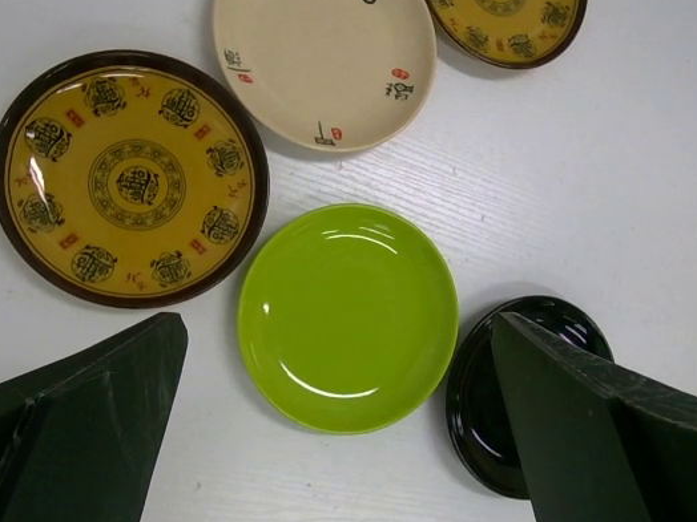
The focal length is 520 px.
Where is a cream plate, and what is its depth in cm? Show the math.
Location: (323, 40)
Edge pixels: (214, 47), (436, 47)
Apparent size = 436 - 214 = 222 px
True size ≈ 14.9 cm
Distance from the camera = focal length × true size / apparent size = 520 × 14.9 / 222 = 34.9 cm
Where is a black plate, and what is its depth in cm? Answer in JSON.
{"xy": [479, 405], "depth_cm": 37.4}
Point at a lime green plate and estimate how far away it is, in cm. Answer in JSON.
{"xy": [347, 316], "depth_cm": 35.3}
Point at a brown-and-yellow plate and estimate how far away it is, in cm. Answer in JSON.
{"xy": [129, 177], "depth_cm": 31.2}
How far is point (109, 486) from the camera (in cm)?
10.8
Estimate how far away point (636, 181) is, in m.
0.433
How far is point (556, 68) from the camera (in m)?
0.410
